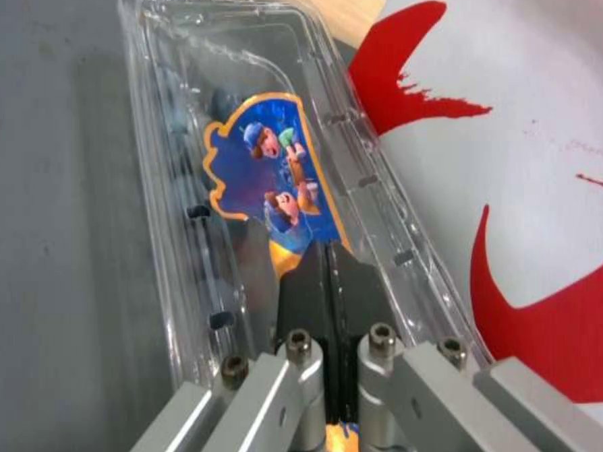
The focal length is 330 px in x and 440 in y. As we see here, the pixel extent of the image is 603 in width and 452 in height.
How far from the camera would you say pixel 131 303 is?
4.66 inches

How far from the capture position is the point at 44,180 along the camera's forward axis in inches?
4.85

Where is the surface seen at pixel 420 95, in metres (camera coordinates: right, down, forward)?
(0.093, -0.076, 0.262)

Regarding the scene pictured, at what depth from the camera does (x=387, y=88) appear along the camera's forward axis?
28.9 cm

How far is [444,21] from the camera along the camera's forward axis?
0.249 metres

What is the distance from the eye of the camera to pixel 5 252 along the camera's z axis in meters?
0.105

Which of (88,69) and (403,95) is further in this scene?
(403,95)

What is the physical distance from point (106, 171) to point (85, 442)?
0.082 metres

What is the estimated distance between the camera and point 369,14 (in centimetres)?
50.4

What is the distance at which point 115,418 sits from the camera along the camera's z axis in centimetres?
9.9

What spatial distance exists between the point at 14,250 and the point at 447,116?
0.827 feet

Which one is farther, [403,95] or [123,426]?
[403,95]

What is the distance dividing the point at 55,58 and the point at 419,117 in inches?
9.25

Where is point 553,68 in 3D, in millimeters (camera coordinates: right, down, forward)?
(145, -68, 192)

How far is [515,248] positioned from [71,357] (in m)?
0.237

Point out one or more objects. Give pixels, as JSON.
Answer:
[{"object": "takeout container lid", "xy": [257, 157]}]

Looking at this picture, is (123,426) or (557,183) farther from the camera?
(557,183)

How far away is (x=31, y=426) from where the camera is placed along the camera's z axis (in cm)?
8.9
